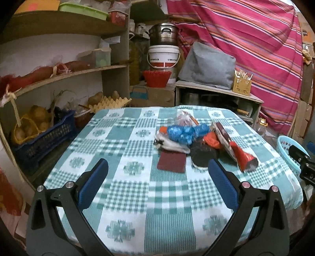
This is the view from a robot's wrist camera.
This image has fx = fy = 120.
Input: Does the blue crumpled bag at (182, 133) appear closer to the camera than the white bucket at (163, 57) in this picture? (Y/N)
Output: Y.
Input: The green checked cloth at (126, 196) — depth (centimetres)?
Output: 19.5cm.
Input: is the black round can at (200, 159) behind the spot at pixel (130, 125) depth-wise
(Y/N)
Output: N.
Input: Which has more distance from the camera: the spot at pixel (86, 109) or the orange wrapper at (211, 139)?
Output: The spot at pixel (86, 109).
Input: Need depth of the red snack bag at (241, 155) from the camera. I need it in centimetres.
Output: 23.1cm.
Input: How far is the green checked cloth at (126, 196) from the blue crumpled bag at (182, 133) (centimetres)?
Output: 18.5cm.
